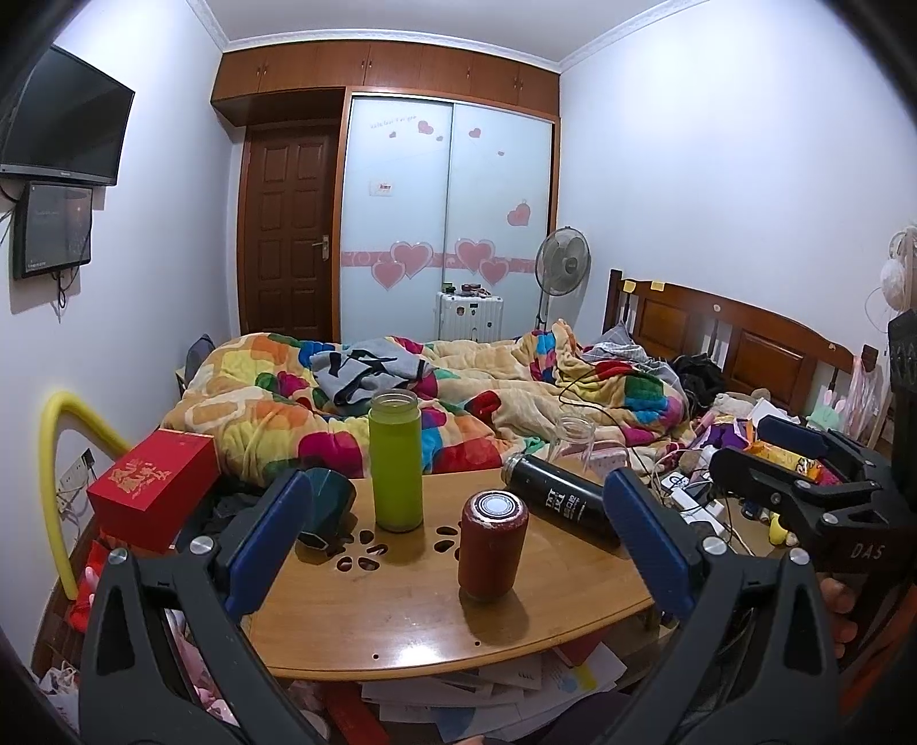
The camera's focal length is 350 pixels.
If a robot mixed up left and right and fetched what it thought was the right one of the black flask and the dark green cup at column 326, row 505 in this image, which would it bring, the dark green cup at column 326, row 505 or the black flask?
the dark green cup
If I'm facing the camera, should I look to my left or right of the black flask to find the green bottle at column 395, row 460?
right
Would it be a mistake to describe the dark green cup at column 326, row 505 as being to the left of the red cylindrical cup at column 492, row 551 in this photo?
no
